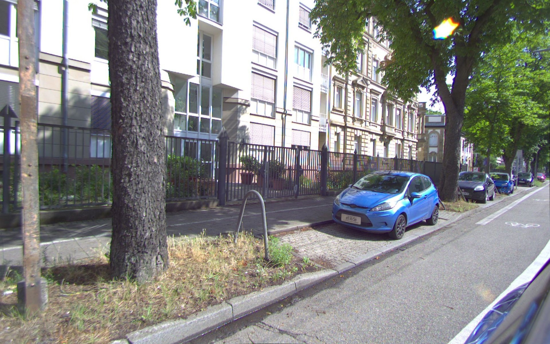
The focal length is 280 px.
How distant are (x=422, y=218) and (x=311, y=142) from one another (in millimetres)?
14294

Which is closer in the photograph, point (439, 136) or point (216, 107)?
point (216, 107)

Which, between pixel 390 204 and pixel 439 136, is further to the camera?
pixel 439 136

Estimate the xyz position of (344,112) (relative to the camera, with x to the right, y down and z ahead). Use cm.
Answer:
(622, -459, 2422)

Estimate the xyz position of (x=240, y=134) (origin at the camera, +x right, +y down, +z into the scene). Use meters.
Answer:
(-1.79, -1.90, 16.63)

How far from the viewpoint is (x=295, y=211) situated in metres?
8.44

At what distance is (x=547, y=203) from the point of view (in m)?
13.8

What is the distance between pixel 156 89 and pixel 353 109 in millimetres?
23760

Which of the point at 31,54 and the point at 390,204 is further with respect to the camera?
the point at 390,204

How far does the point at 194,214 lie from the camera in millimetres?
7217

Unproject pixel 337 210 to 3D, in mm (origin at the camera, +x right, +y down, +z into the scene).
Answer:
(1599, 972, 6866)

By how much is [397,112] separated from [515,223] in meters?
25.4

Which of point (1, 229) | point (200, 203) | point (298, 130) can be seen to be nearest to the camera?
point (1, 229)

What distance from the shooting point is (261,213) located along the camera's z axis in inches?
305

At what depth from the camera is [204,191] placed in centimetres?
882

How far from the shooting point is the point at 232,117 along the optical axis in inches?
646

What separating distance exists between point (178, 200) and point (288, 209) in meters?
3.60

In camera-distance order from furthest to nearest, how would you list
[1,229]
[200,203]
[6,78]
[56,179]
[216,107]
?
[216,107] → [6,78] → [200,203] → [56,179] → [1,229]

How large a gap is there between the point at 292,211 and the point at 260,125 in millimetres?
10324

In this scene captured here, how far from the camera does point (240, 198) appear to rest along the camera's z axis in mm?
9439

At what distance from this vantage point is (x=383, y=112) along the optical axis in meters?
29.1

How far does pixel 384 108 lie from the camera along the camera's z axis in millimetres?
29193

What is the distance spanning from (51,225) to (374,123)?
27.1 meters
